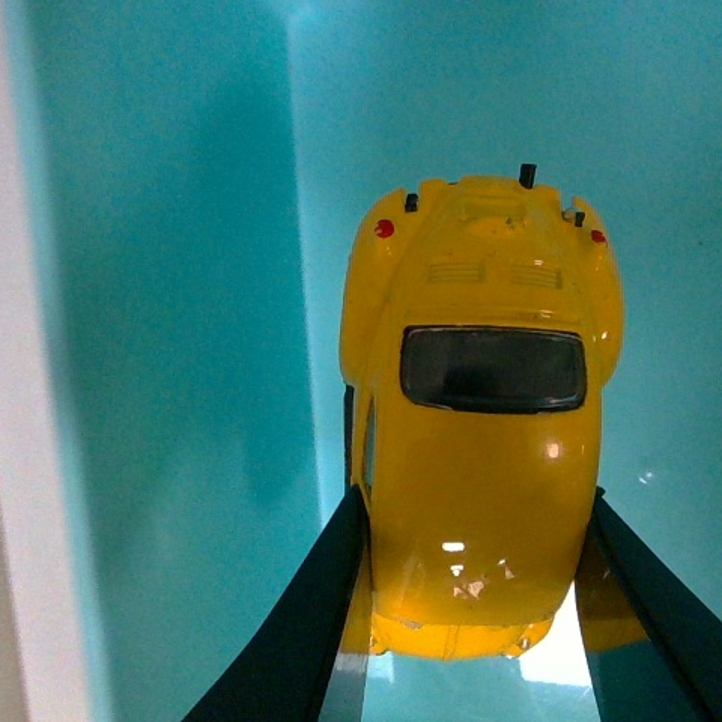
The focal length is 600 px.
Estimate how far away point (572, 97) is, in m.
0.18
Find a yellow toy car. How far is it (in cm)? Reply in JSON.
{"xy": [482, 337], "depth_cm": 8.4}
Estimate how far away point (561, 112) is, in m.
0.18
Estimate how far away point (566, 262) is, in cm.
8.9
